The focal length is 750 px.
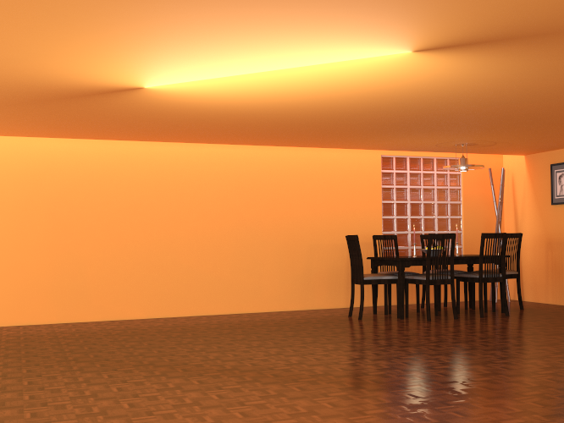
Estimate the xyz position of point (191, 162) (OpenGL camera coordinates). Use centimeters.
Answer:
(-92, 51, -779)

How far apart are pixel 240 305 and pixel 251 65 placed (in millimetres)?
4173

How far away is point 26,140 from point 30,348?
2423mm

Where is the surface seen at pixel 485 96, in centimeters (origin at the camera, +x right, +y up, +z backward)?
(138, 78, -503)

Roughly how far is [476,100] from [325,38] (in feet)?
6.39

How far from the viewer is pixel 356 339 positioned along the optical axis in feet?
18.5

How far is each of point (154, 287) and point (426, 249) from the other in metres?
2.74

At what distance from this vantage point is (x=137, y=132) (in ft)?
21.8

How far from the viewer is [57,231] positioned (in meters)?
7.34

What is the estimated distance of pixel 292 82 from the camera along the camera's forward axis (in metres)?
4.57

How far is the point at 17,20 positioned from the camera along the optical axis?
10.9 ft

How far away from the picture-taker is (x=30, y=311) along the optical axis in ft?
23.7

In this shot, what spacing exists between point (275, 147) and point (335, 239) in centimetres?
121

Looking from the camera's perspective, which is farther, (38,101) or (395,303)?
(395,303)

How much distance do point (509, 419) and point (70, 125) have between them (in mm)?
4430

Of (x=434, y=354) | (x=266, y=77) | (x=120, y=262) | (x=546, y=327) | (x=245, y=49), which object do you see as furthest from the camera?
(x=120, y=262)

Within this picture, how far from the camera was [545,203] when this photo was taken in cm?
828

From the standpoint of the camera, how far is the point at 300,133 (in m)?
6.73

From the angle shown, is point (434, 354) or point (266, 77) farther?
point (434, 354)

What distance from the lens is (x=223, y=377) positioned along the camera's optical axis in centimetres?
419

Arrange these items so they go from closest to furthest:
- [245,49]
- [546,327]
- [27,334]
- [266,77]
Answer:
[245,49] < [266,77] < [546,327] < [27,334]

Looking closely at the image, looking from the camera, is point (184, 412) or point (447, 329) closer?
point (184, 412)

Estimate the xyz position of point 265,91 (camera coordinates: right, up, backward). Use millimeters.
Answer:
(-103, 768, -4852)
